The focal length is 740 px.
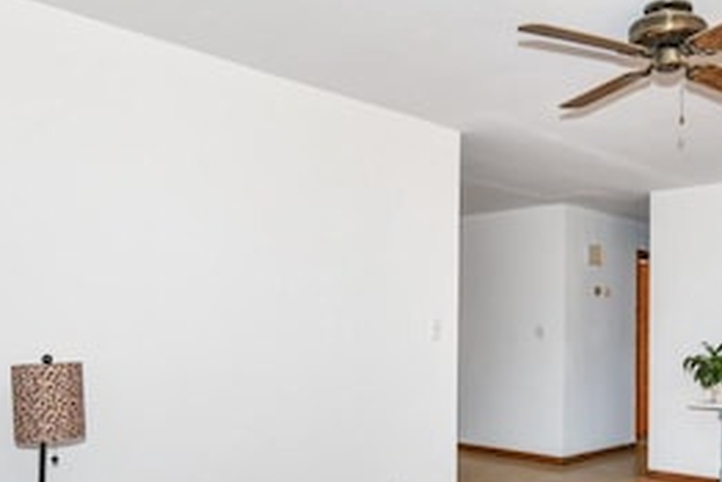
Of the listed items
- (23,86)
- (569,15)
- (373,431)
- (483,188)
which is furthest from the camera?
(483,188)

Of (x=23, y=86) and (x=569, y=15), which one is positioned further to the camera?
(x=23, y=86)

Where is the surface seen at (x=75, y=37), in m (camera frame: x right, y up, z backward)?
(-1.10, 0.81, -3.64)

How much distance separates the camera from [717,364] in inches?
201

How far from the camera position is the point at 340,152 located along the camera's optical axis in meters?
4.38

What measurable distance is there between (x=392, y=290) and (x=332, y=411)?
0.80m

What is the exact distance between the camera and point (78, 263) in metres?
3.54

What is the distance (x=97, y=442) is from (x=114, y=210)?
0.99m

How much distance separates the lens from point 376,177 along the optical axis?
4.51 metres

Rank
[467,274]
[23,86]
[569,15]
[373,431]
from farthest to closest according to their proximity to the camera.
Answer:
[467,274] → [373,431] → [23,86] → [569,15]

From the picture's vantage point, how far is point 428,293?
467 centimetres

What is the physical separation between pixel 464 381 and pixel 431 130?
12.5 ft

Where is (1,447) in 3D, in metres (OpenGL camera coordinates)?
(-1.33, -0.83, -3.29)

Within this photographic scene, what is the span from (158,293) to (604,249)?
4.92 m

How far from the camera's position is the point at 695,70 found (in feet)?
8.75

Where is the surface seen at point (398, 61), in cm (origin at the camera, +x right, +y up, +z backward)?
(22, 83, -373)

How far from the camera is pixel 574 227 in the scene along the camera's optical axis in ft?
23.0

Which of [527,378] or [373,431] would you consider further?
[527,378]

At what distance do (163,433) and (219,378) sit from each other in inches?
13.7

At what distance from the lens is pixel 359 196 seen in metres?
4.43

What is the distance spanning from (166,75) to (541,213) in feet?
13.9

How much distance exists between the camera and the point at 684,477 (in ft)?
18.3

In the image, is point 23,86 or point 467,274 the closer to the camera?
point 23,86
